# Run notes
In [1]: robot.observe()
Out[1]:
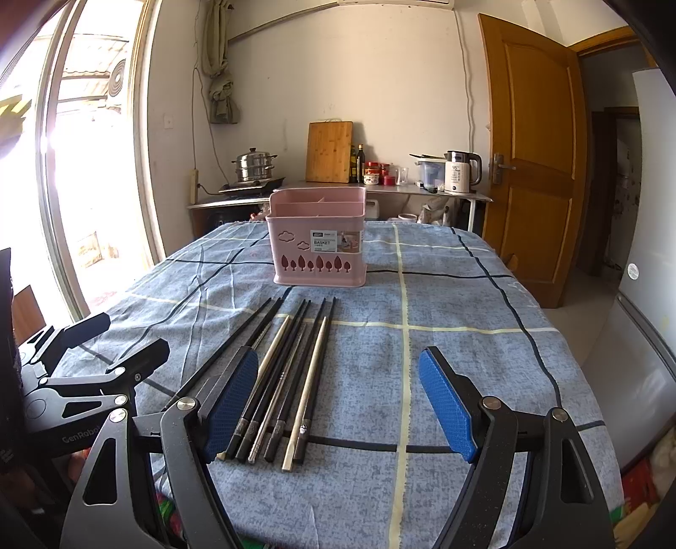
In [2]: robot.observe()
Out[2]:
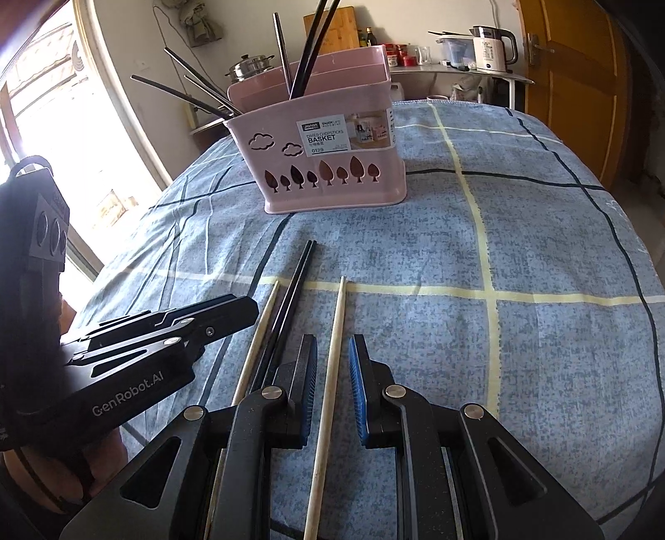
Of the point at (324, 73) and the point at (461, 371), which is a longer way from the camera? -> the point at (324, 73)
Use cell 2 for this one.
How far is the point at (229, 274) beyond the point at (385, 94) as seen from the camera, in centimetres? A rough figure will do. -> 6 cm
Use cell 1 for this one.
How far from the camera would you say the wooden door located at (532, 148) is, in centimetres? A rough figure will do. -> 103 cm
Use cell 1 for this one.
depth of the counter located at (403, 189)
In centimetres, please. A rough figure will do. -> 134 cm
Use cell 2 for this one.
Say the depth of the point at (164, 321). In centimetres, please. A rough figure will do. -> 13 cm
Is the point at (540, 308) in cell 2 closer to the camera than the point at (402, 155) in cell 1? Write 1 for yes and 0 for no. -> 1
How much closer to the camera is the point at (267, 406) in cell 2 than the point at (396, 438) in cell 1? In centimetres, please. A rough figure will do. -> 10 cm
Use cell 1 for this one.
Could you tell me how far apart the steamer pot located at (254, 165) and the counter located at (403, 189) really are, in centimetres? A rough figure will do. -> 92 cm
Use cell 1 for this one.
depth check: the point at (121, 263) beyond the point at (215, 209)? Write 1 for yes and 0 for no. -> 1
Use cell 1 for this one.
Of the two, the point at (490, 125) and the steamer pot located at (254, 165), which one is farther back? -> the steamer pot located at (254, 165)
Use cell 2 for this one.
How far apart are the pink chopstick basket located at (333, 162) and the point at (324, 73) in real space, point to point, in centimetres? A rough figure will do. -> 9 cm
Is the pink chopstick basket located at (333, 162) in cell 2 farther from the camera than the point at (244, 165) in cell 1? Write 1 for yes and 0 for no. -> 0
